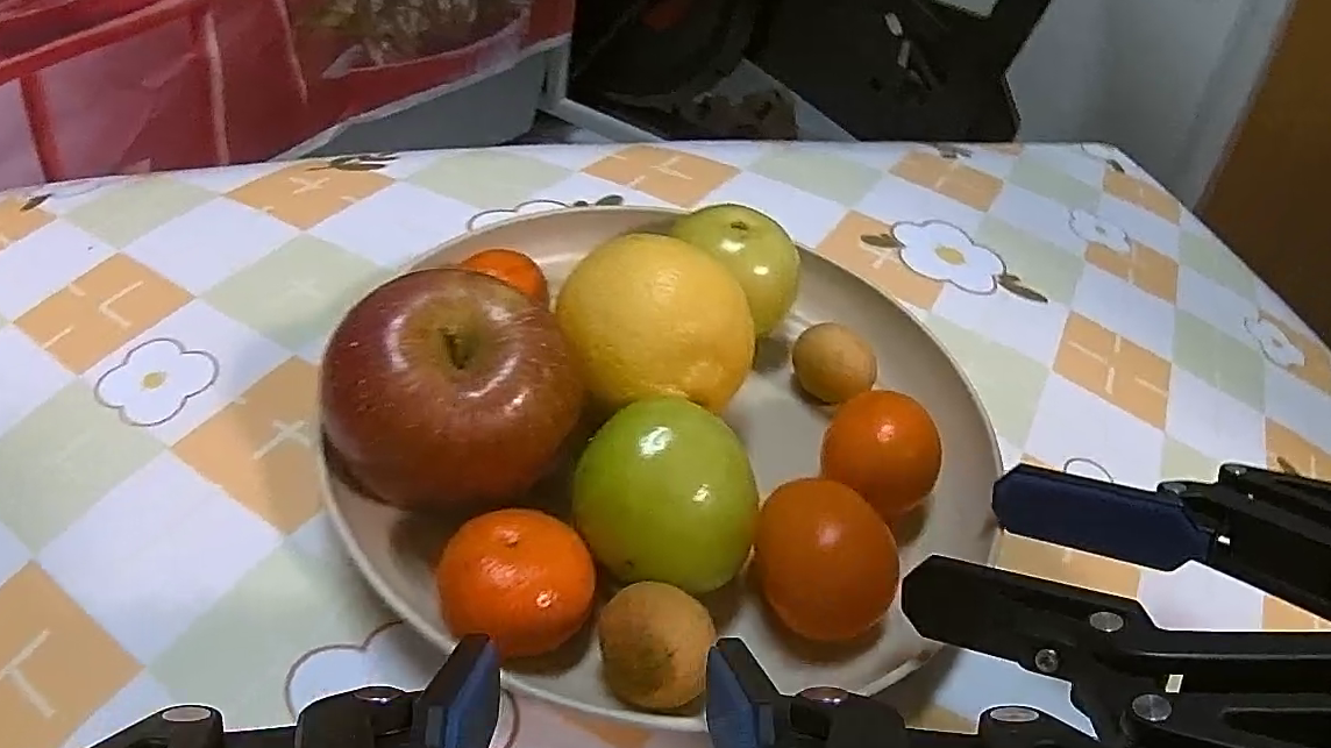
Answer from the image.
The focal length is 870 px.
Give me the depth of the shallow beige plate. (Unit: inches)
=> 8.5 in.
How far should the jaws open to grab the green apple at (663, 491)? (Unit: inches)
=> 1.7 in.
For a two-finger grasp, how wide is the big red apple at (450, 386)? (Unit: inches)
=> 2.5 in.
